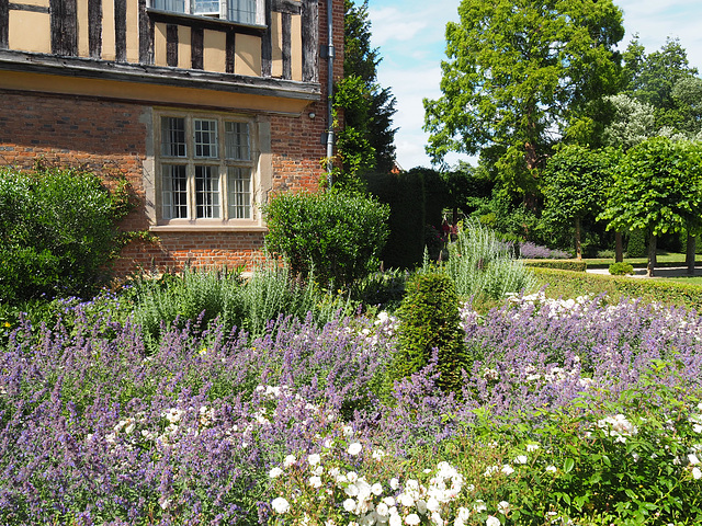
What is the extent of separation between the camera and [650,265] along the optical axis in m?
14.5

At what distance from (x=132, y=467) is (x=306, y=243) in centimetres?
563

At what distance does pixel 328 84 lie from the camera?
9594 millimetres

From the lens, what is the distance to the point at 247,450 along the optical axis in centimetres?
248

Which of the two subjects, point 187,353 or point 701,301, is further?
point 701,301

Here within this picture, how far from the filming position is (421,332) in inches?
154

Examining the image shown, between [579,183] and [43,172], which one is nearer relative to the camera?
[43,172]

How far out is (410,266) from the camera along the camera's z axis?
13.0 m

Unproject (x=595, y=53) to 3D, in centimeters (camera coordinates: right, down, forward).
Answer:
(1006, -866, 2292)

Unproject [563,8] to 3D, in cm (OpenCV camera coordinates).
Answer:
(898, -1079, 2352)

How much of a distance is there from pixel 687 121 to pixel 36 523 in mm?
43199

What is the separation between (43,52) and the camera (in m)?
7.55

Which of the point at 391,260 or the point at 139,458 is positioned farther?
the point at 391,260

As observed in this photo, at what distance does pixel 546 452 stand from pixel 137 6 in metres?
8.11

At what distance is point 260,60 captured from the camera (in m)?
8.76

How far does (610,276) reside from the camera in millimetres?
10047

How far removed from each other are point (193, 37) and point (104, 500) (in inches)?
299

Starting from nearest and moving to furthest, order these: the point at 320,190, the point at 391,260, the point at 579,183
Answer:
the point at 320,190, the point at 391,260, the point at 579,183

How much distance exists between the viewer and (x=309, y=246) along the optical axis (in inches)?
309

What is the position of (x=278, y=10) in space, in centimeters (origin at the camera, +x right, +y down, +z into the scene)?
(-116, -403, 886)

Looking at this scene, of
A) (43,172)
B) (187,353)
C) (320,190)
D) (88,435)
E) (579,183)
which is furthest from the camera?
(579,183)

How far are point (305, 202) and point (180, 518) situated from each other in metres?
6.19

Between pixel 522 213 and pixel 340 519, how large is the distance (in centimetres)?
2292
